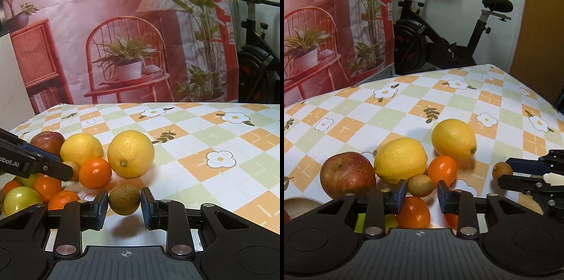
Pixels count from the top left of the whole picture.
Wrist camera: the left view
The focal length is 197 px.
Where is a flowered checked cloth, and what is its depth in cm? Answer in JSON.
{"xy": [225, 144], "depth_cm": 25.9}
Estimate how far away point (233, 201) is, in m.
0.168
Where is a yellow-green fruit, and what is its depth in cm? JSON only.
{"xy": [22, 199], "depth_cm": 18.4}
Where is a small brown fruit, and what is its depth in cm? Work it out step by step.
Position in the image: (125, 199)
Edge pixels: (124, 185), (124, 216)
Size in pixels = 216 - 185 = 31 px
Real size: about 2.3 cm
Depth = focal length * real size / size in pixels = 197 * 2.3 / 31 = 14.6 cm
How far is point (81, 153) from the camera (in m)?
0.251
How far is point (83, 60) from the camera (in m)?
0.881
